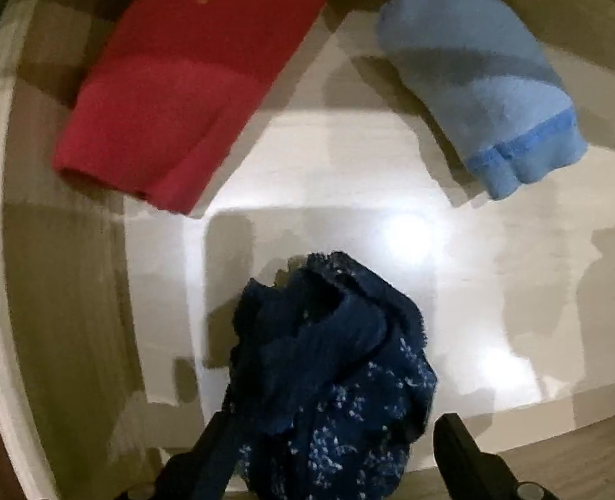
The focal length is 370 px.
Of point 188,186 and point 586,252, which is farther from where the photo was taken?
point 586,252

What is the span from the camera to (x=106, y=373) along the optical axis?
113 mm

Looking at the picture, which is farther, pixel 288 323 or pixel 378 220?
pixel 378 220

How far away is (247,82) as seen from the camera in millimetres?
106

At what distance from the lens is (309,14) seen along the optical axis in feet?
0.352

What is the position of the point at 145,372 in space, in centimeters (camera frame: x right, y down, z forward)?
(-6.2, 4.4, 12.6)

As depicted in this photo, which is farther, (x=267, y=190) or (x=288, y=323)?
(x=267, y=190)

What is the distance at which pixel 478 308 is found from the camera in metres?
0.133

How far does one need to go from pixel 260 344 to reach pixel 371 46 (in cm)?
11.9

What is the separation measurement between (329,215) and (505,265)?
0.073 m

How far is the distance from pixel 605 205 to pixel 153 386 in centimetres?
21.5

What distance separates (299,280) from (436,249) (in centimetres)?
5.4

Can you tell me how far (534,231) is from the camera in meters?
0.134

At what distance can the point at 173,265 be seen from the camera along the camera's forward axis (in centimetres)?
12.8

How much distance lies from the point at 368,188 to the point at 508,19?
8.0cm

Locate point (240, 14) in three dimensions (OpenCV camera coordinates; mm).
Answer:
(-21, -71, 93)

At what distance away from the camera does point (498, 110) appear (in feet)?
0.331

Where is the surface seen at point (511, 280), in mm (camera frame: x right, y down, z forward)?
(81, 10, 134)

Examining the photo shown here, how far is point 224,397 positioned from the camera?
117 mm

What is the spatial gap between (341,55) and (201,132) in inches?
2.57

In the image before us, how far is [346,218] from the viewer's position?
13.1 centimetres
